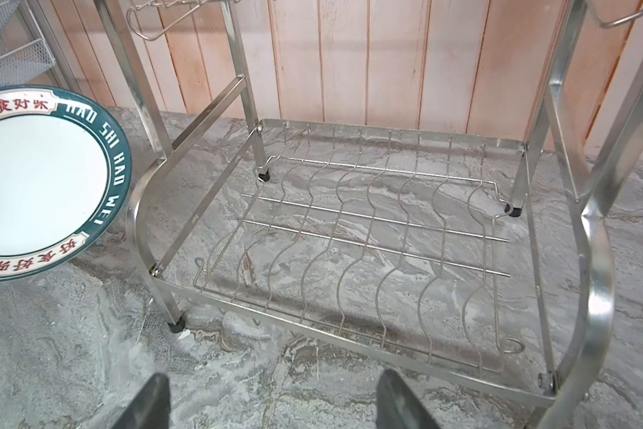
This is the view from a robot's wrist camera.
Q1. In the wrist camera image, does the dish rack near (376, 245) need to be moved right or left to be at the sprigged plate near (20, 155)?
A1. Left.

Q2. Which way in the image, up or down, should the robot move the dish rack near (376, 245) to put it at the sprigged plate near (20, 155)?
A2. Up.

Q3. Determine whether a 50 cm forward translation of the gripper leaves the fingertips short of the point level with the dish rack near (376, 245). Return a boolean.
A3. False

